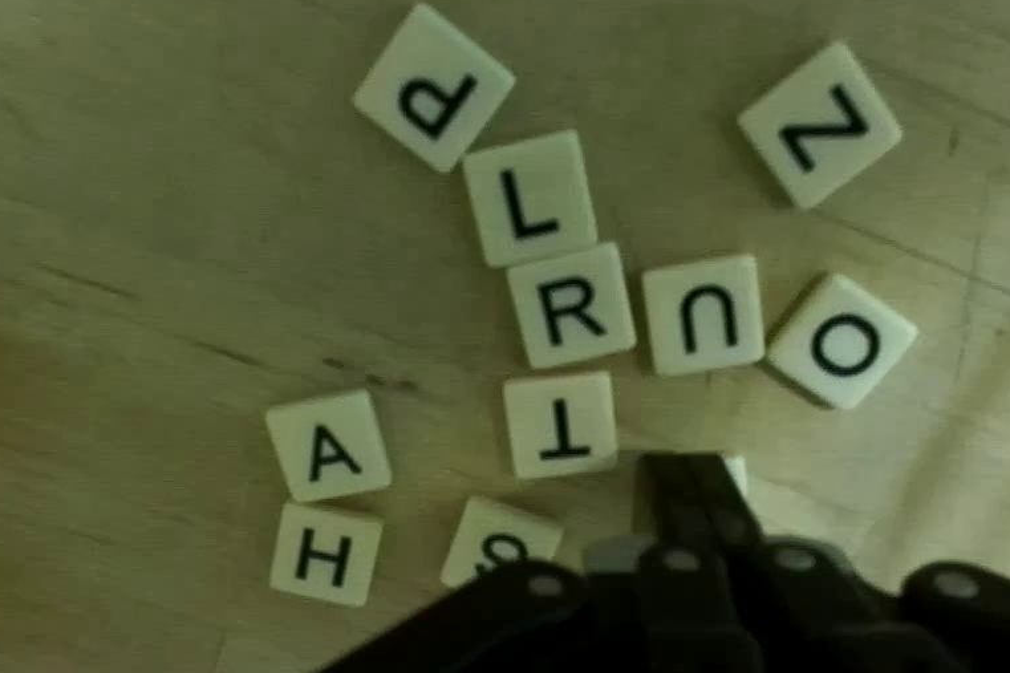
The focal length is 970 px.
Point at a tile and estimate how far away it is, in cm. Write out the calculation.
Position in the image: (819, 124)
Edge pixels: (787, 79), (858, 175)
Size in the image = √((858 − 787)² + (175 − 79)²) = 119 px
Physical size ≈ 1.9 cm
Distance from the camera = focal length × physical size / size in the image = 970 × 1.9 / 119 = 15.5 cm
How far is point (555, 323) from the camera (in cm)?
16.4
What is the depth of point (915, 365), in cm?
17.0
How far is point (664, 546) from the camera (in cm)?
13.0
